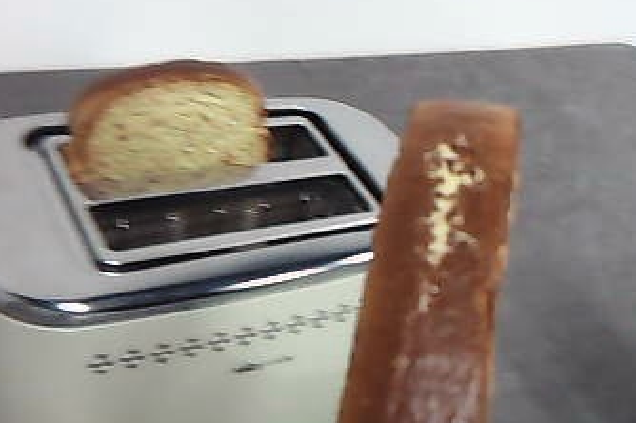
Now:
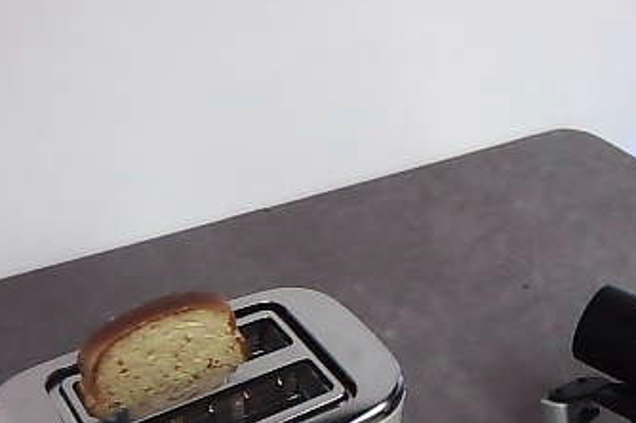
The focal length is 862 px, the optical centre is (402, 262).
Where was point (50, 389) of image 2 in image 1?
[28, 146]
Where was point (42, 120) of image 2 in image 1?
out of view
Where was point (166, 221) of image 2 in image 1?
[182, 50]
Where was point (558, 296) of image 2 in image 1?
[604, 204]
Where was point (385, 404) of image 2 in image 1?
hidden
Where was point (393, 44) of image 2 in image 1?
out of view
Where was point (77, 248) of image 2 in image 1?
[78, 57]
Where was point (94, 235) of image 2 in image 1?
[100, 46]
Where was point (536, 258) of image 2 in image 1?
[583, 162]
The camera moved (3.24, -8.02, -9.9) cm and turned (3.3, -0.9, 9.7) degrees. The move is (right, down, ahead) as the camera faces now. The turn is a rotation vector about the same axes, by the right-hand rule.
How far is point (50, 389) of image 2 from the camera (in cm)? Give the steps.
Match in image 1: (28, 146)
Lens distortion: small
With the camera's turn undone = (28, 146) rotated by (-3.3, 0.9, -9.7) degrees = (36, 259)
Shift in y = 259 − 389 = -130 px
Pixels from centre = 259 − 262 = -3 px
Depth = (focal length × move down − pixels from centre × move ahead) / shift = (862 × (-8.02) − (-3) × (-9.9)) / (-130) = (-6913.24 − 29.7) / (-130) = -6942.94 / (-130) = 53.4 cm
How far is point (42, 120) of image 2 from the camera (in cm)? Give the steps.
Match in image 1: out of view, so can't triangulate
Depth ≈ 85.5 cm
